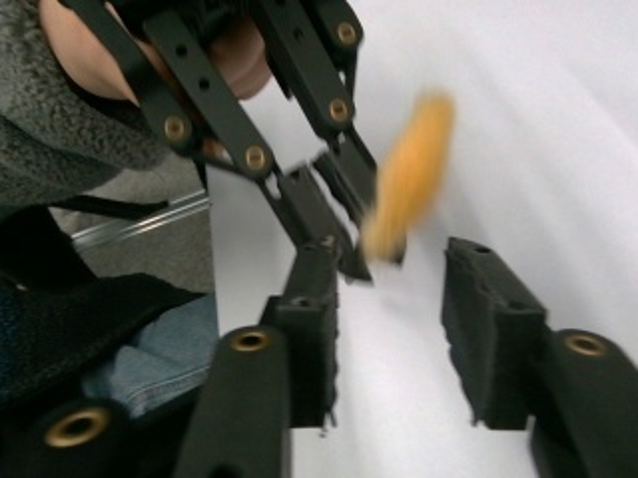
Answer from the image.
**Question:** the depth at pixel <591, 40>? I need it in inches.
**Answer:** Depth: 12 in.

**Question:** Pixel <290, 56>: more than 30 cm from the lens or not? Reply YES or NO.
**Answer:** NO

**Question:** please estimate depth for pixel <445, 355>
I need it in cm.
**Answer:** 21 cm from the camera.

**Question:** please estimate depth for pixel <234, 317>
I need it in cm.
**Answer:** Estimated at 26 cm.

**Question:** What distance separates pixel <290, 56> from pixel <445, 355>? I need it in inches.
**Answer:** Around 6 in.

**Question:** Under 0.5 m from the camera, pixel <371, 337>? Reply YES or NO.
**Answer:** YES

